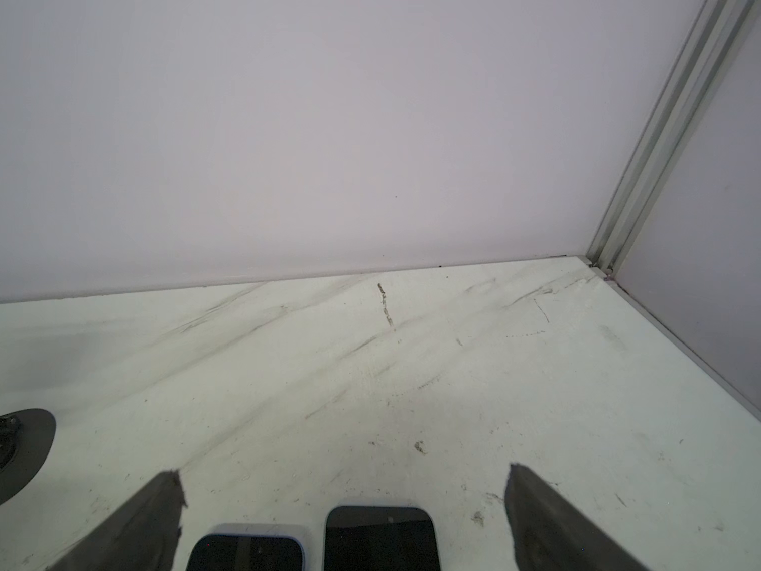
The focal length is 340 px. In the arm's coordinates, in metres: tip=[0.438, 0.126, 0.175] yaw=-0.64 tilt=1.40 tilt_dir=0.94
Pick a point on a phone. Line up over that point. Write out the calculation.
Phone: pixel (382, 563)
Going straight down, the gripper lands: below the image
Gap right in the image ≈ 0.021 m
Gap up in the image ≈ 0.027 m
Image right, in the arm's axes = (cos(yaw), sin(yaw)) = (cos(-0.64), sin(-0.64)) = (0.802, -0.597)
Image up, in the arm's axes = (-sin(yaw), cos(yaw)) = (0.597, 0.802)
Move = gap right · image right + gap up · image up = 0.021 · (0.802, -0.597) + 0.027 · (0.597, 0.802) = (0.033, 0.009) m
Target = tip + move = (0.438, 0.126) + (0.033, 0.009) = (0.471, 0.135) m
Distance to move = √(0.033² + 0.009²) = 0.034 m
Already lined up (within 0.02 m)? 0.034 ≥ 0.02, so no
